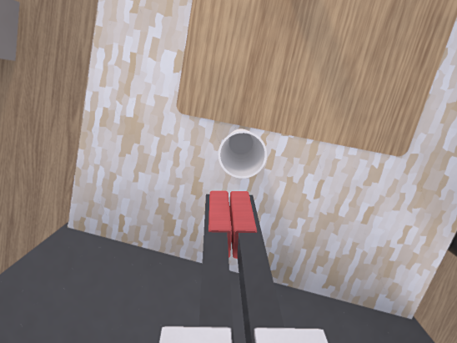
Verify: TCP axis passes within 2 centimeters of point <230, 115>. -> no
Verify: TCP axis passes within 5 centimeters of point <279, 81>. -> no
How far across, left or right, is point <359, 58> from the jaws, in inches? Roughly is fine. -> 9 inches right
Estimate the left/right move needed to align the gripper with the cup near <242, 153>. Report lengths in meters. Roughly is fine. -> 0.04 meters right
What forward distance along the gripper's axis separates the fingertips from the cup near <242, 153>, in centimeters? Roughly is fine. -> around 34 centimeters
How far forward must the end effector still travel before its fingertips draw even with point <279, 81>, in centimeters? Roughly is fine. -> around 37 centimeters
